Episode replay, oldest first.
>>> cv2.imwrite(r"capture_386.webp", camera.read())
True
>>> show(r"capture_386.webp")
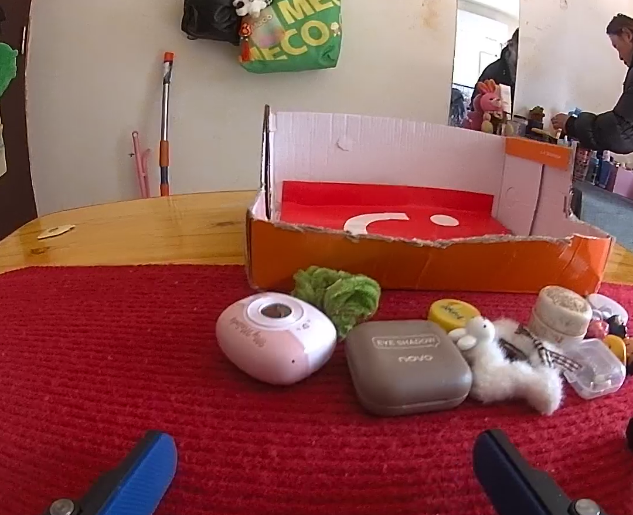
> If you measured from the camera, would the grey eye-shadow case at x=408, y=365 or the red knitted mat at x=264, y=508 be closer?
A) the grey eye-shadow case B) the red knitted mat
B
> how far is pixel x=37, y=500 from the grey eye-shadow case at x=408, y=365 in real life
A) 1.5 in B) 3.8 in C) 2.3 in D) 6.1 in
D
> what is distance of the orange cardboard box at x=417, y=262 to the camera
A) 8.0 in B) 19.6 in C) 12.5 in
A
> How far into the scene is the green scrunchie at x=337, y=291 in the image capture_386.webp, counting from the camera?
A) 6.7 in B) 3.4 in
A
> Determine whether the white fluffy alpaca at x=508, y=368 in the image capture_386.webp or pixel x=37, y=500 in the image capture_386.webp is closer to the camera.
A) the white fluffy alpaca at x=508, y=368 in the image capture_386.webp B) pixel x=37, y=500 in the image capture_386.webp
B
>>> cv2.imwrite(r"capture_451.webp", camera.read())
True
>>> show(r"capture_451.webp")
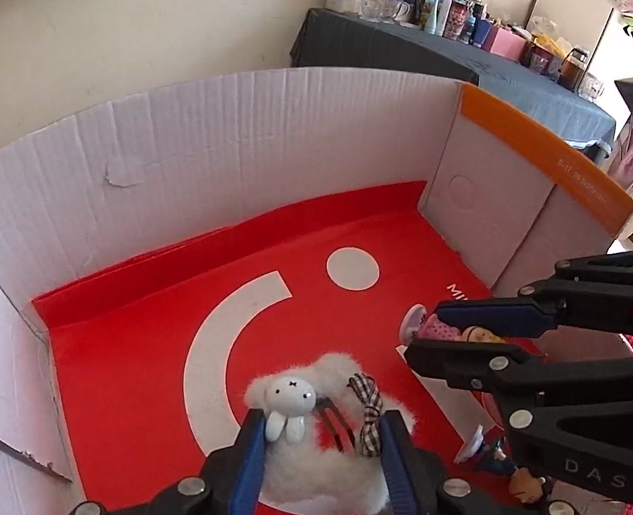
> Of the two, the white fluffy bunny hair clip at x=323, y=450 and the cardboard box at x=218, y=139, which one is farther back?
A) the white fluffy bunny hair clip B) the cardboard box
B
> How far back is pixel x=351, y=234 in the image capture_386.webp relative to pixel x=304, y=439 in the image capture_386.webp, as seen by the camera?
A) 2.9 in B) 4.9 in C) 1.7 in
A
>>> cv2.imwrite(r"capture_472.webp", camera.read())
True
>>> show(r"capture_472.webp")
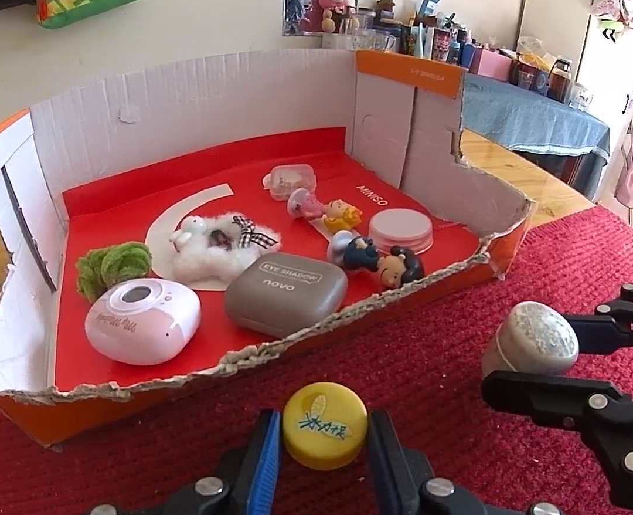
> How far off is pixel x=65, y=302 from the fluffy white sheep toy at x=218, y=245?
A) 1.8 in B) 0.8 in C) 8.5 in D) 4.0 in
D
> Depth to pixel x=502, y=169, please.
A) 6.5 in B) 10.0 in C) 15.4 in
C
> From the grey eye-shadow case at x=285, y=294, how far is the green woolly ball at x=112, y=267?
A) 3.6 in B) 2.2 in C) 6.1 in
A
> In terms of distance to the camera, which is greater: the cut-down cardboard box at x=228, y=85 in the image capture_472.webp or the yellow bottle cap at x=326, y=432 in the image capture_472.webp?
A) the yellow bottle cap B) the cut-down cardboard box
B
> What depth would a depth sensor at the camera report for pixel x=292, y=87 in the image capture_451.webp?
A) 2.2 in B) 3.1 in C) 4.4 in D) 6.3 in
D
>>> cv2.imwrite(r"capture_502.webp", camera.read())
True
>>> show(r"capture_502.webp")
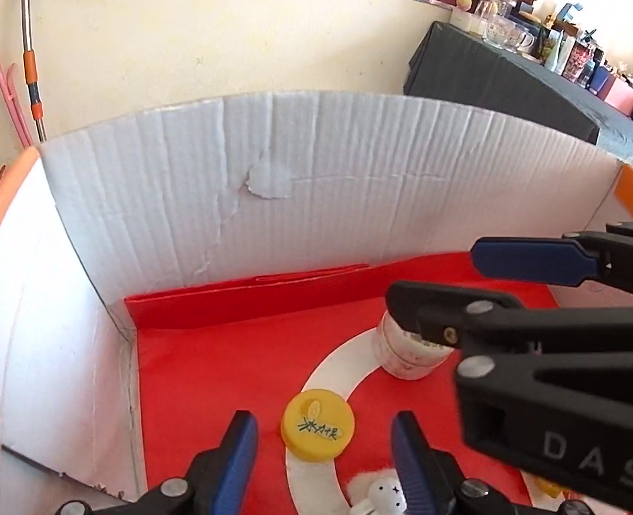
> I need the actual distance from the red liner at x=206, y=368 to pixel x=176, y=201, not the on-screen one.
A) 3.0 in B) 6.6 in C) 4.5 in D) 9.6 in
A
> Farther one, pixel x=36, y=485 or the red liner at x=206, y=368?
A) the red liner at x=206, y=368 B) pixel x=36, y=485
A
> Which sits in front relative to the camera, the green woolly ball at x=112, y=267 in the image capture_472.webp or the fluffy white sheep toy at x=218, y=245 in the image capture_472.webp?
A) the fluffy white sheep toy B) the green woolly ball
B
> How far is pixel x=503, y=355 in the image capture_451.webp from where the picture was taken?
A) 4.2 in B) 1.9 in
A
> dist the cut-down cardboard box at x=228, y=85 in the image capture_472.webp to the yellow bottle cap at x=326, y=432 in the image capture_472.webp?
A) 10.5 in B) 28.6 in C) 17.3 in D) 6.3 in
A
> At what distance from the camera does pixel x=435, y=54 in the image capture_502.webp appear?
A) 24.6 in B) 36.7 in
B
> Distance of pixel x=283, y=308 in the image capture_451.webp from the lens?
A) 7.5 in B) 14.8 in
A
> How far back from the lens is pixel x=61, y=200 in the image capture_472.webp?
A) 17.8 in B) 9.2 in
B
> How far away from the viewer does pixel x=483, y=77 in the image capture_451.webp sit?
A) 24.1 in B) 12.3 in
A
